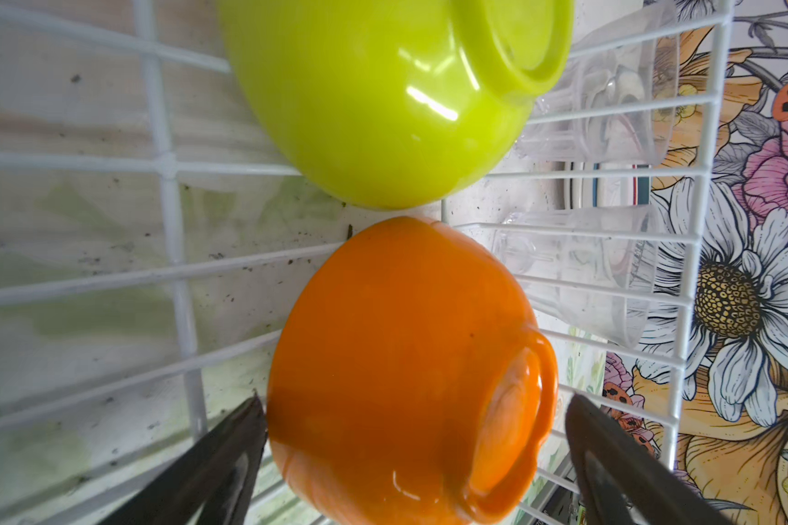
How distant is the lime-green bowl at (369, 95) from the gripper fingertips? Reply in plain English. Straight-line range from the fingertips to the lime-green bowl at (369, 95): 8.6 cm.
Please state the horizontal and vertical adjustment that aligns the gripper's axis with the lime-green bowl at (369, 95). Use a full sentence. Aligning the claw with the lime-green bowl at (369, 95) in the gripper's own frame takes 1.0 cm left and 8.4 cm up.
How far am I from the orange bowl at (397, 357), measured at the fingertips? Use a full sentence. Measured from the fingertips, the orange bowl at (397, 357) is 2.4 cm away.
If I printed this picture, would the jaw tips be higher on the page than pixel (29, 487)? Yes.
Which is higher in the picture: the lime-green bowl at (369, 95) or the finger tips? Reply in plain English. The lime-green bowl at (369, 95) is higher in the picture.
